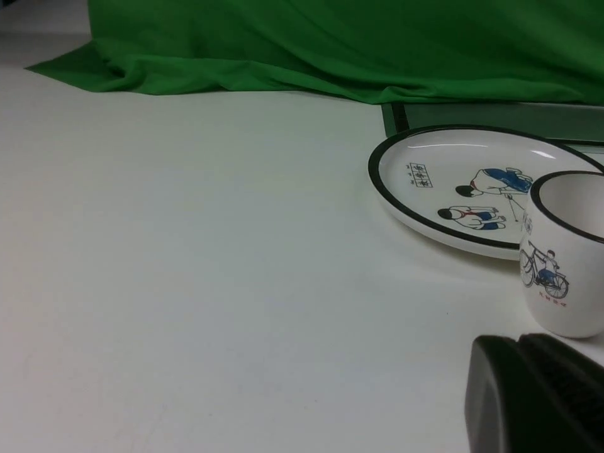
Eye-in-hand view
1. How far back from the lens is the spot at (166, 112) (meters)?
approximately 0.570 m
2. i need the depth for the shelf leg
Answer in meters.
I can't find the shelf leg in this picture.
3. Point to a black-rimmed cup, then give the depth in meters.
(600, 251), 0.270 m
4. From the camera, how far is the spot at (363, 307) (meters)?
approximately 0.341 m
